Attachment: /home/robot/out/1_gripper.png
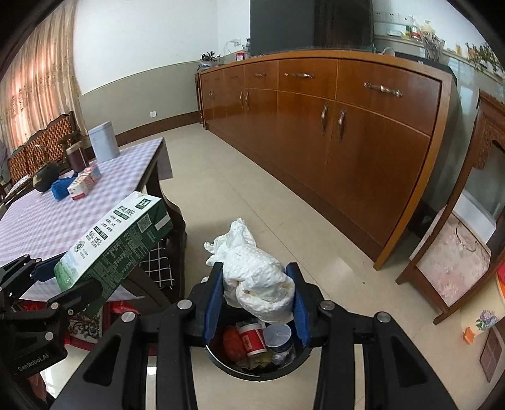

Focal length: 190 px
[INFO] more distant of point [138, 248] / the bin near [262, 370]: the bin near [262, 370]
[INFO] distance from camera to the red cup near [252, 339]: 16 inches
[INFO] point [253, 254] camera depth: 4 inches
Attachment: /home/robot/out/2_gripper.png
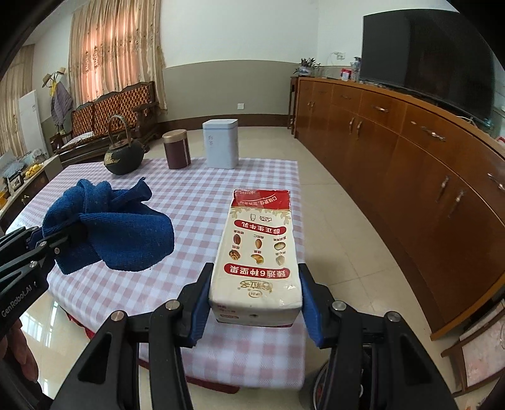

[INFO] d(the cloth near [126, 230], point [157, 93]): 107 inches
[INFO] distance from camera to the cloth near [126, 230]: 5 inches
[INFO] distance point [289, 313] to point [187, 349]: 6 inches
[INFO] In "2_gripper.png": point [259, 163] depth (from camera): 20 inches
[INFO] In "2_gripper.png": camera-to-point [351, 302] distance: 26 inches
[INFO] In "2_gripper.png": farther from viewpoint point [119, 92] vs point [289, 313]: point [119, 92]
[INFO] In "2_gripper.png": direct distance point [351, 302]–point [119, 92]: 127 inches
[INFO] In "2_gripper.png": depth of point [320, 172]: 58 inches
